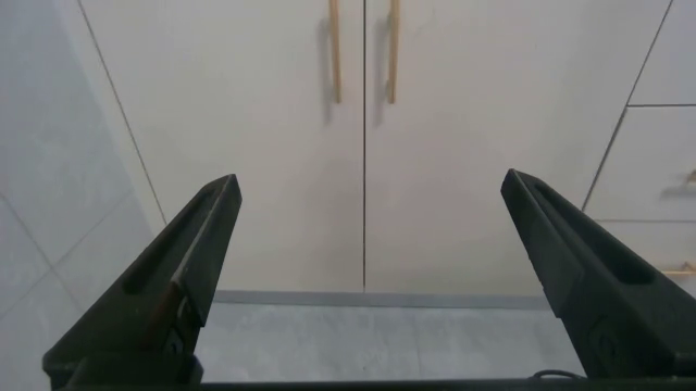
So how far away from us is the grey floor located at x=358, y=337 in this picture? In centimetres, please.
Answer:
Around 81.8 centimetres.
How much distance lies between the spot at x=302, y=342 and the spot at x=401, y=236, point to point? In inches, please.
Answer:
They're about 13.7 inches apart.
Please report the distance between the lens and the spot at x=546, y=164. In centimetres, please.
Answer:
The spot at x=546, y=164 sits about 60.1 centimetres away.
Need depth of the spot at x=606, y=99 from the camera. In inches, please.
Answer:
Roughly 21.0 inches.
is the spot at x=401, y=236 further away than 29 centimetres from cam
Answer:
Yes
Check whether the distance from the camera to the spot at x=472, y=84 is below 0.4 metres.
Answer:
No
